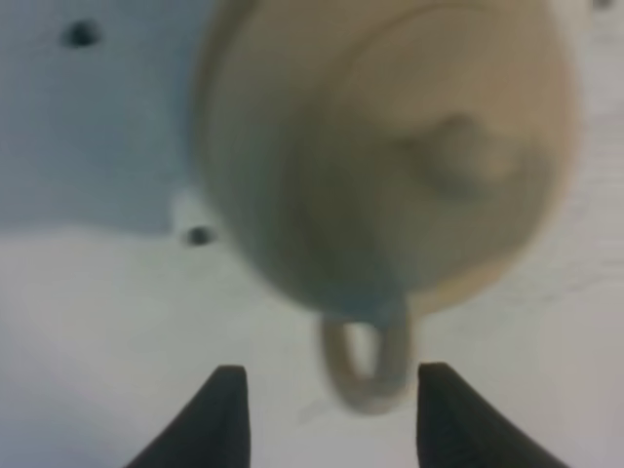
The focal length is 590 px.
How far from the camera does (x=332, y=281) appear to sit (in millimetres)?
116

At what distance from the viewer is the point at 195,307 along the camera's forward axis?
0.19 m

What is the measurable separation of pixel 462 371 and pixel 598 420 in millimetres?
66

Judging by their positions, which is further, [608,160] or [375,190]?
[608,160]

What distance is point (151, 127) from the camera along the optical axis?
167 mm

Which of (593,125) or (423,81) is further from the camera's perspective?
(593,125)

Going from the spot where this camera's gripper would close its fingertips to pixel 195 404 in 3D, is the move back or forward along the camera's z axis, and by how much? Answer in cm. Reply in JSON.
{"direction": "back", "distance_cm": 2.2}

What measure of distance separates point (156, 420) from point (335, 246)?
11.7 cm

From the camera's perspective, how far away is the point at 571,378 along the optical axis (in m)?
0.23

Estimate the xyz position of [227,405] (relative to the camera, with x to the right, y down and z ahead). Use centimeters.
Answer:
(-1.5, 2.8, 10.1)

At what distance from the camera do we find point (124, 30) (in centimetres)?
15.8

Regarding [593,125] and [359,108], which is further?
[593,125]

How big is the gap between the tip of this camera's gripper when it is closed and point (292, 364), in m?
0.08

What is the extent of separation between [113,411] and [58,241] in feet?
0.20

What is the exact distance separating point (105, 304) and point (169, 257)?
2.4cm

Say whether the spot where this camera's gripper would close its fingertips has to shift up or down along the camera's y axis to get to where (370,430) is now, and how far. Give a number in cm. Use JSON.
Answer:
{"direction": "down", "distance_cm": 4.0}

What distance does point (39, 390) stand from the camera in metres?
0.18

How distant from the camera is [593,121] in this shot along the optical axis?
0.634ft

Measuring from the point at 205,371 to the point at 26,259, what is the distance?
6.4 cm

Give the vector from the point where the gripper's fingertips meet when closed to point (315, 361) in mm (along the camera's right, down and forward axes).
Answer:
(-4, 12, 78)

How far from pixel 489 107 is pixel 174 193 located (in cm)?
10.0

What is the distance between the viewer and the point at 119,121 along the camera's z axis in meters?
0.17

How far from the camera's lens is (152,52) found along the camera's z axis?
161mm

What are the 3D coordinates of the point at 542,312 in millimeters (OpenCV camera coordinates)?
(81, 27, 214)

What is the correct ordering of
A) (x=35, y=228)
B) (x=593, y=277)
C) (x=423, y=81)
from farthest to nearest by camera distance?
1. (x=593, y=277)
2. (x=35, y=228)
3. (x=423, y=81)

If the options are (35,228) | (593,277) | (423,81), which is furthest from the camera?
(593,277)

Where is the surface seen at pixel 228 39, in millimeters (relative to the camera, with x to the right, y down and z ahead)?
(-23, -52, 156)
